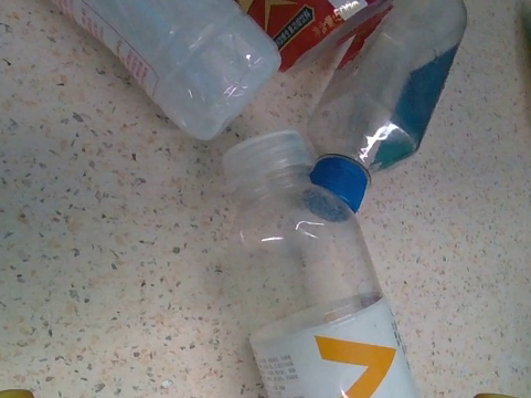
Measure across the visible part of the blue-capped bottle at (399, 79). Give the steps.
Physical span ≈ 5.8 cm
Opposite edges: (345, 56), (438, 96)
Span in the image = sqrt((438 - 345)^2 + (96 - 56)^2) = 101 px
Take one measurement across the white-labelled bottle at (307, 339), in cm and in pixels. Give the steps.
Physical span ≈ 6.2 cm
Opposite edges: (254, 354), (392, 318)
Span in the image = sqrt((392 - 254)^2 + (354 - 318)^2) = 143 px
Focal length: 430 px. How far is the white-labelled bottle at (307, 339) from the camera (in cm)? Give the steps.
Distance from the camera = focal length * physical span / span in the image = 430 * 6.2 / 143 = 18.6 cm
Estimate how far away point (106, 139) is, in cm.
19.7
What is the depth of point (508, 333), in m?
0.337
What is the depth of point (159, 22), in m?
0.159
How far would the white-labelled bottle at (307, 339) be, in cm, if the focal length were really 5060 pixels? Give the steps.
Distance from the camera = focal length * physical span / span in the image = 5060 * 6.2 / 143 = 219.4 cm
